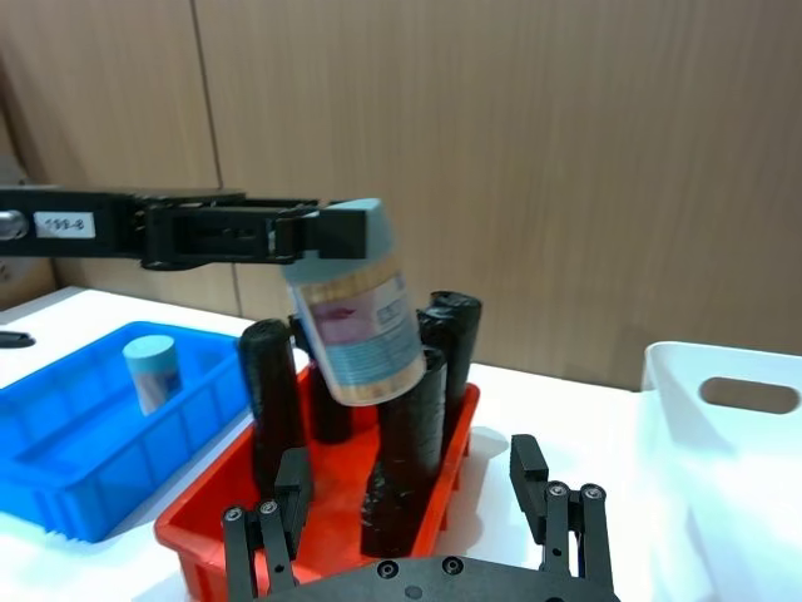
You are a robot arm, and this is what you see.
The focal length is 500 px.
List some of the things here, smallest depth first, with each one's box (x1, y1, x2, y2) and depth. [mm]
red plastic basket: [155, 371, 480, 602]; 341 mm
black cylinder: [361, 347, 445, 558]; 350 mm
black cylinder: [238, 320, 306, 499]; 359 mm
black cylinder: [419, 291, 482, 448]; 411 mm
white plastic bin: [639, 342, 802, 602]; 441 mm
black cylinder: [289, 315, 352, 444]; 484 mm
blue plastic tray: [0, 322, 247, 542]; 489 mm

